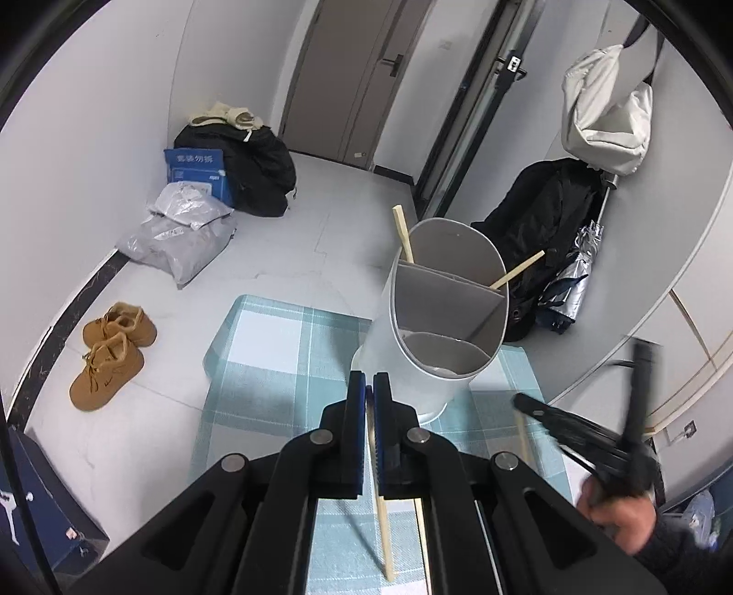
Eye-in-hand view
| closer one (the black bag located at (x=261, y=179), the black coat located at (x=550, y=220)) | black coat |
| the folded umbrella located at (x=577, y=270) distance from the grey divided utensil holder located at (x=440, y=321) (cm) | 34.5 |
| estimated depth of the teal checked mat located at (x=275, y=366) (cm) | 28.2 |
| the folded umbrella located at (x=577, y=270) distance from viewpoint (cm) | 39.3 |
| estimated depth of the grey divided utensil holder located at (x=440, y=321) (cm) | 25.6 |
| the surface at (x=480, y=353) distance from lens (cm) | 22.2 |
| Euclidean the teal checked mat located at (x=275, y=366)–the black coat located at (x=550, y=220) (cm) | 47.6 |
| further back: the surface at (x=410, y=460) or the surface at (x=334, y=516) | surface at (x=334, y=516) |
